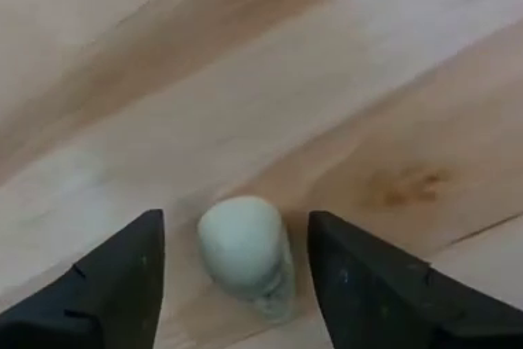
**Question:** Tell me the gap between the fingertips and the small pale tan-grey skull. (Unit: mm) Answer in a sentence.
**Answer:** That's about 8mm.

